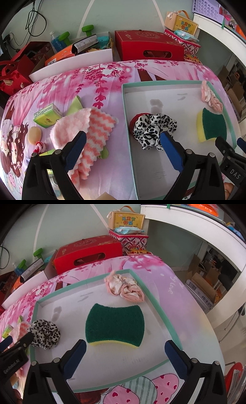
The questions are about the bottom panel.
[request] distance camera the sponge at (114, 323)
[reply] The camera is 15.4 cm from the sponge at (114, 323).
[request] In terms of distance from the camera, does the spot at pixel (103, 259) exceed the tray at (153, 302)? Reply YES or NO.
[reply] YES
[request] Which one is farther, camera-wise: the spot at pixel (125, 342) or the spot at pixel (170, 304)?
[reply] The spot at pixel (170, 304) is more distant.
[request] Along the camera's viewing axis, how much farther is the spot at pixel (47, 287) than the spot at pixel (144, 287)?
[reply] 3.7 cm more distance.
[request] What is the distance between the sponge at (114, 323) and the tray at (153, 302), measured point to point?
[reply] My estimate is 9.3 cm.
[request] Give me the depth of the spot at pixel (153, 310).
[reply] I'd estimate 19.7 cm.
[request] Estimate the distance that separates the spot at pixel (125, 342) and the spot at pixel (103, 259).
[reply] I'd say 40.3 cm.
